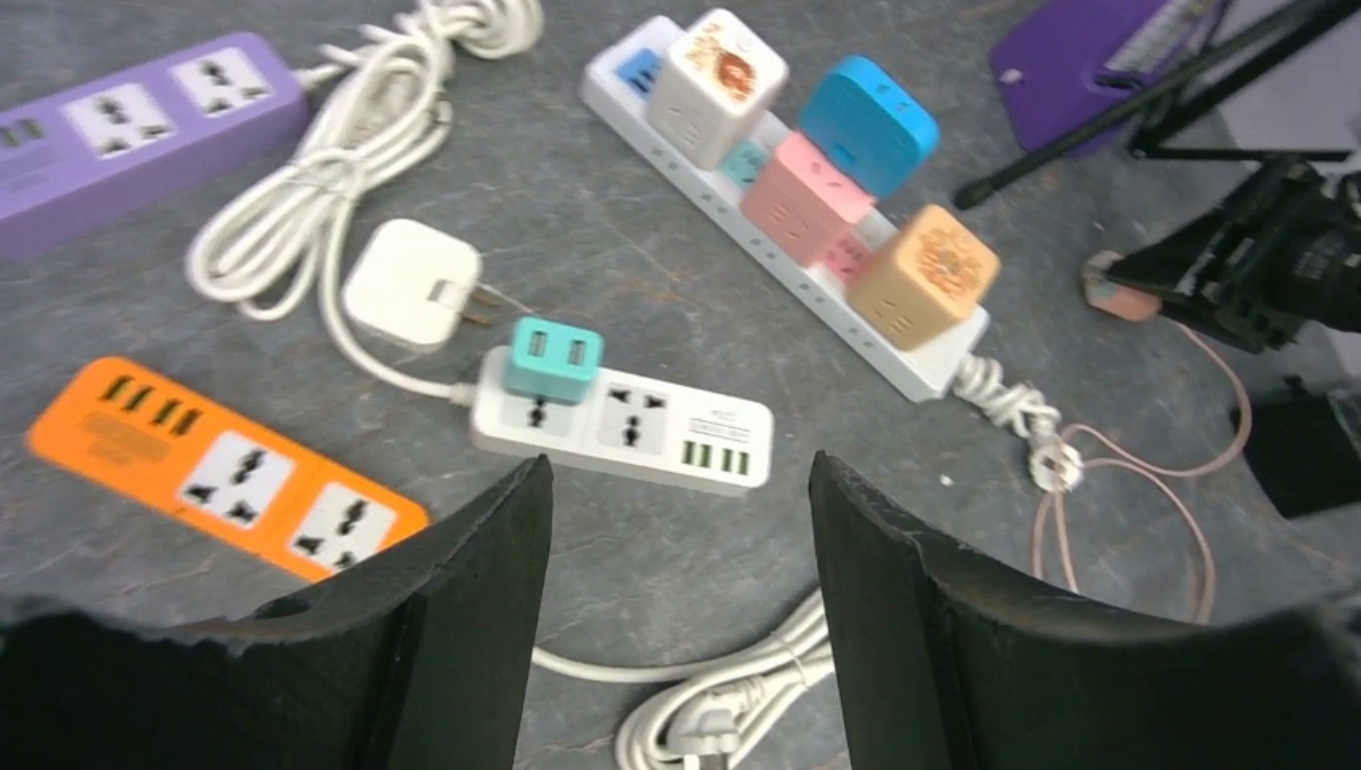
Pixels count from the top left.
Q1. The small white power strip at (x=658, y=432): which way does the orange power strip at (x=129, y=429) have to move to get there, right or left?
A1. Right.

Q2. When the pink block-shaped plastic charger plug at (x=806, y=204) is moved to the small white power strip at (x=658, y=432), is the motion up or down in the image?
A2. Down.

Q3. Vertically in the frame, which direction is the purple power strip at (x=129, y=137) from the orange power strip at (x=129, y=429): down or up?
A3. Up.

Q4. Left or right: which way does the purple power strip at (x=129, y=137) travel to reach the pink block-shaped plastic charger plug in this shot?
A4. Right.

